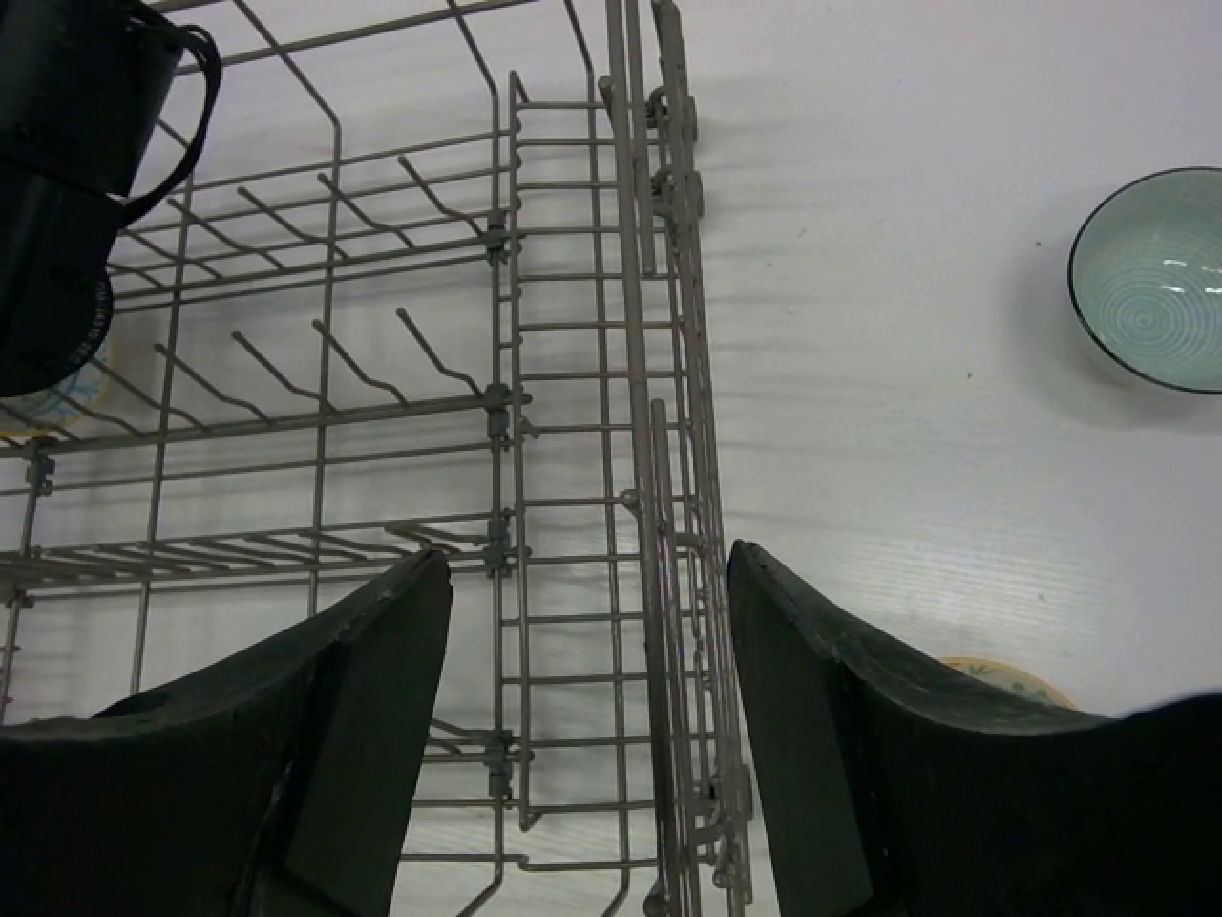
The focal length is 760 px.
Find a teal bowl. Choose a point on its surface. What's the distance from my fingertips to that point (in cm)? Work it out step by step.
Where the fingertips would meet: pixel (588, 562), depth ~ 14.9 cm
Teal bowl: pixel (1165, 277), depth ~ 37.5 cm
Ahead = object depth - fingertip depth = 37.5 - 14.9 = 22.6 cm
Right of the fingertips ~ 28.2 cm
Down from the fingertips ~ -11.3 cm
Distance = sqrt(ahead**2 + right**2 + down**2) = sqrt(22.6**2 + 28.2**2 + (-11.3)**2) = 37.9 cm
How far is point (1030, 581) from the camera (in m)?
0.38
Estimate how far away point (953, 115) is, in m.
0.44
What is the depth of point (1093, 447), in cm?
38.6
